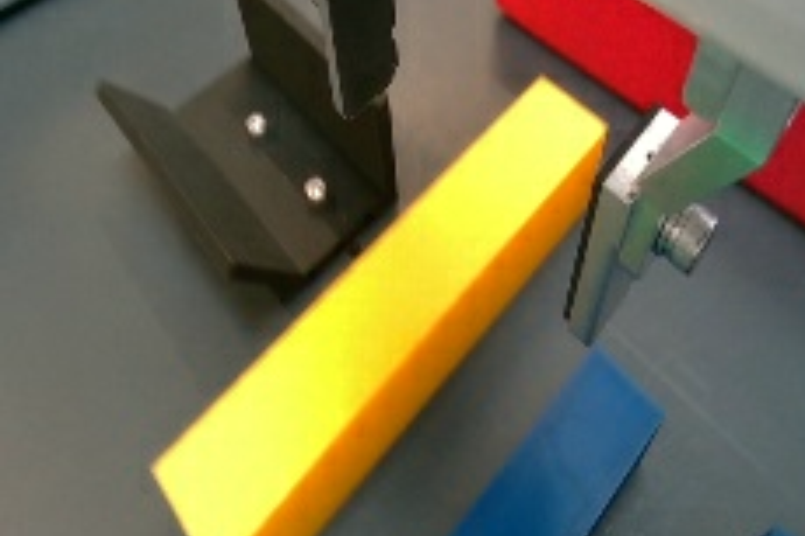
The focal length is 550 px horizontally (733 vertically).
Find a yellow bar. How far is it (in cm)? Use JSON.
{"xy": [257, 478], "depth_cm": 17.3}
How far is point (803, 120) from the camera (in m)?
0.232
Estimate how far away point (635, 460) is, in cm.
18.1
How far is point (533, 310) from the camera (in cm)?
24.2
